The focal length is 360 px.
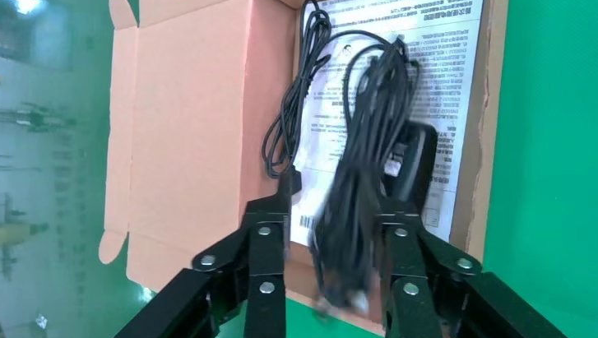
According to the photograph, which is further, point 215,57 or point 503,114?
point 215,57

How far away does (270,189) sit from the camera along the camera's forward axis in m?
0.308

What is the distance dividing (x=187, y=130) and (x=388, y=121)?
19.5 cm

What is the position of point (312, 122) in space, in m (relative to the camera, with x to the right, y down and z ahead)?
(0.011, -0.037, 0.293)

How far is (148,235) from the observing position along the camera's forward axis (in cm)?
36.7

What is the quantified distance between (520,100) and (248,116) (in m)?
0.189

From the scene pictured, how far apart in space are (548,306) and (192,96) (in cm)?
30.4

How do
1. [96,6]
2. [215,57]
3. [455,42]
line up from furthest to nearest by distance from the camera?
1. [96,6]
2. [215,57]
3. [455,42]

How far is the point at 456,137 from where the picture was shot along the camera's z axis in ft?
0.714

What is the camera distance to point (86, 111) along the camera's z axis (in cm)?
60.0

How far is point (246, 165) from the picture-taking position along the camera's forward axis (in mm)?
292

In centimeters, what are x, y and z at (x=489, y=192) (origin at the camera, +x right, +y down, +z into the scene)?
(10.6, 1.3, 19.7)

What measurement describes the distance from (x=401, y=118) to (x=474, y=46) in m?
0.060

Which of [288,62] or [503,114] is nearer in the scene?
[503,114]

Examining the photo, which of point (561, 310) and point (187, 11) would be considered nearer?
point (561, 310)

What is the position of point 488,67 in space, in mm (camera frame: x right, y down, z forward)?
(99, -53, 186)

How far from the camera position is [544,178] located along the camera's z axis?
0.624 ft

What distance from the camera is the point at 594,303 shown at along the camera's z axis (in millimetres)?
176

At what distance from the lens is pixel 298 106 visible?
28.2 cm

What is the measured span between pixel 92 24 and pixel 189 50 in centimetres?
35.5

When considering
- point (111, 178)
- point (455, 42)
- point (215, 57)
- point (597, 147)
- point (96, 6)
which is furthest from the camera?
point (96, 6)

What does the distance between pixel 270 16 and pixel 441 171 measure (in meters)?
0.185

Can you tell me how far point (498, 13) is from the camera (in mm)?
188
